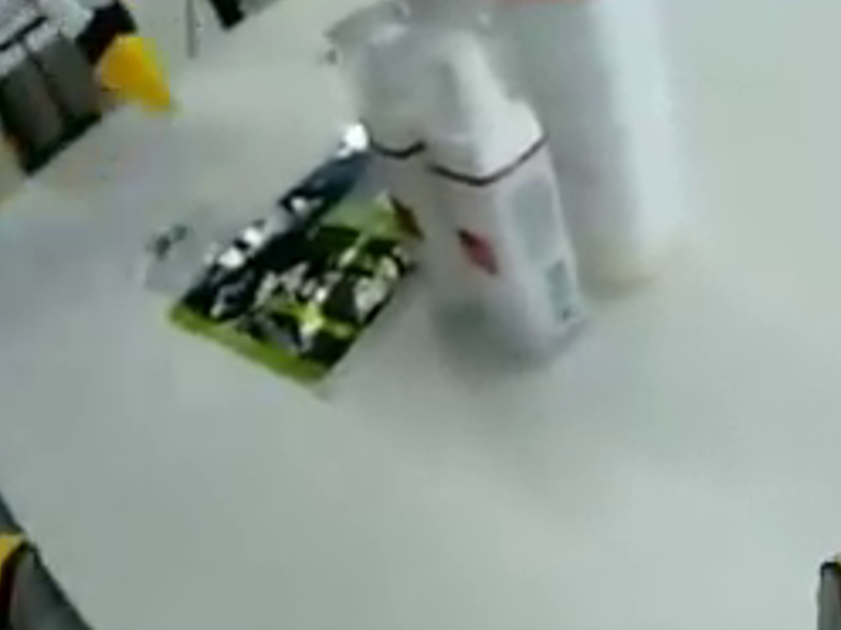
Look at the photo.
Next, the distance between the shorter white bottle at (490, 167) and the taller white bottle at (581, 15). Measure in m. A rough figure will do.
0.05m
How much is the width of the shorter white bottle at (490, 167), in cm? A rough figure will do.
4cm
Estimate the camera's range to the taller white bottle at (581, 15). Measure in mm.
195mm
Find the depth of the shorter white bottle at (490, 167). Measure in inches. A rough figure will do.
8in
